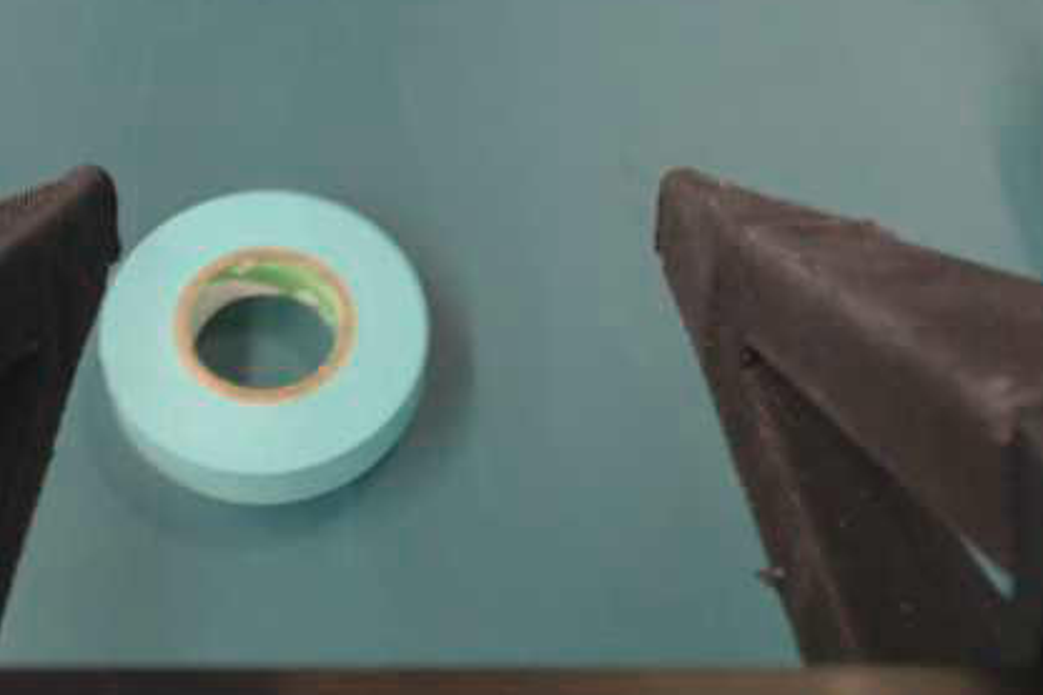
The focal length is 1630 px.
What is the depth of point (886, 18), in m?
0.323
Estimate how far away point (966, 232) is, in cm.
29.2
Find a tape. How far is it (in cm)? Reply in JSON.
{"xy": [234, 440], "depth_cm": 25.2}
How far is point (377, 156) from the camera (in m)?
0.302
